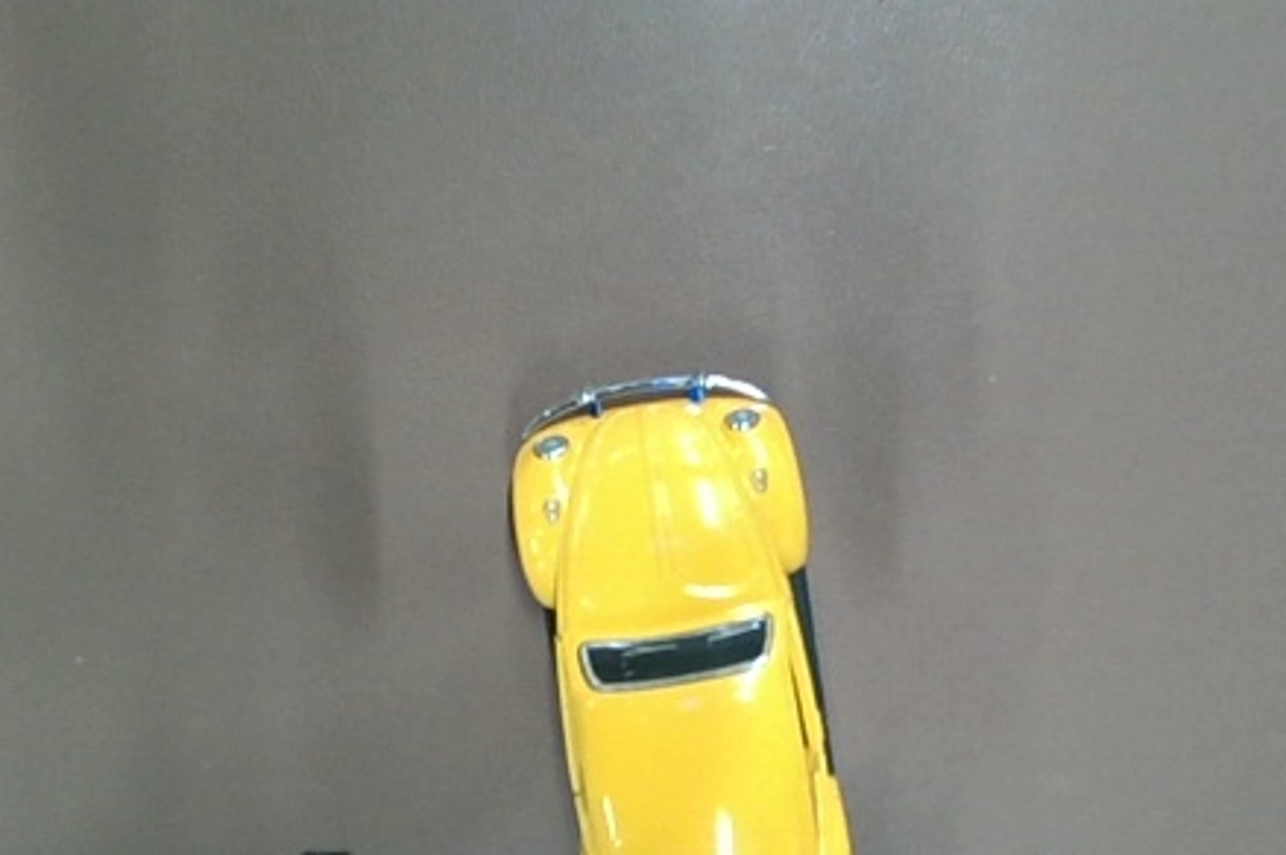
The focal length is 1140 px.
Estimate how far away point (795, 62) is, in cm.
19.4
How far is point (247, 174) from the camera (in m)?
0.187
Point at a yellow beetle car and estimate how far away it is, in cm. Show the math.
Pixel: (660, 499)
Endpoints: (564, 719), (819, 683)
Apparent size = sqrt((819 - 564)**2 + (719 - 683)**2) = 258 px
Actual size ~ 4.1 cm
Depth = focal length * actual size / apparent size = 1140 * 4.1 / 258 = 18.1 cm
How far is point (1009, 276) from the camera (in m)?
0.202
